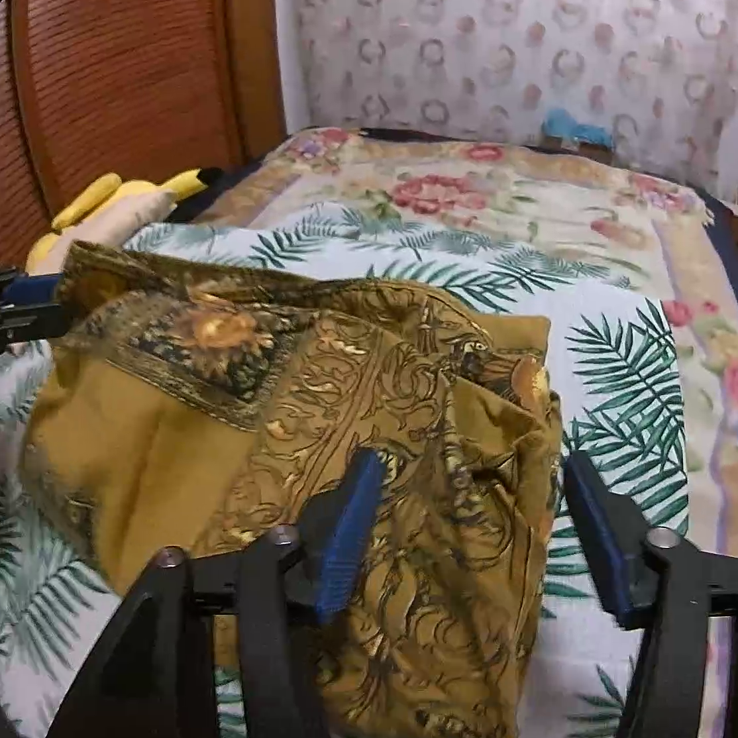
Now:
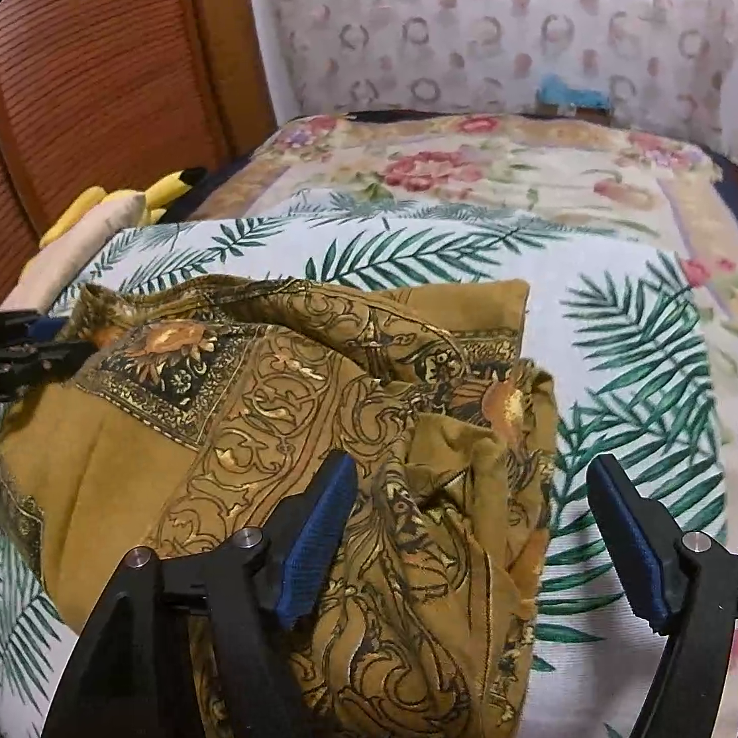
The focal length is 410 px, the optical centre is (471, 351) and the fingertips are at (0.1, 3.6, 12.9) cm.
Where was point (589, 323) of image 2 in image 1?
[587, 356]
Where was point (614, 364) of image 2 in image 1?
[605, 390]
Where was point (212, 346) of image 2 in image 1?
[271, 343]
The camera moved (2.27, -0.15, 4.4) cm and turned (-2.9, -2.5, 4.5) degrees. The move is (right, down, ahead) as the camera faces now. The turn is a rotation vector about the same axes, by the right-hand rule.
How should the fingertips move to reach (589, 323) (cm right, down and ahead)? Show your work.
In image 1: (587, 356)
Lens distortion: small
With the camera's turn undone = (587, 356) rotated by (2.9, 2.5, -4.5) degrees = (606, 325)
Disparity in x = 606 - 589 = 17 px
Pixels from centre = 606 - 471 = 135 px
Depth = (focal length * move right - pixels from centre * move ahead) / disparity = (410 * 2.27 - 135 * 4.4) / 17 = (930.7 - 594) / 17 = 336.7 / 17 = 19.8 cm
Right of the camera ~ 5.9 cm
Down from the camera ~ -1.4 cm
From the fingertips = (right, down, depth) - fingertips = (5.9, -1.4, 19.8) - (0.1, 3.6, 12.9) = (5.8, -5.0, 6.9) cm
Between the fingers? no
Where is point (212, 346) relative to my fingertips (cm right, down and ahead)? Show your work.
In image 1: (271, 343)
Lens distortion: too large to triangulate
Estimated depth ~ 15.7 cm
Right of the camera ~ -11.6 cm
Down from the camera ~ -0.2 cm
From the fingertips = (right, down, depth) - fingertips = (-11.6, -0.2, 15.7) - (0.1, 3.6, 12.9) = (-11.7, -3.8, 2.8) cm
Between the fingers? no
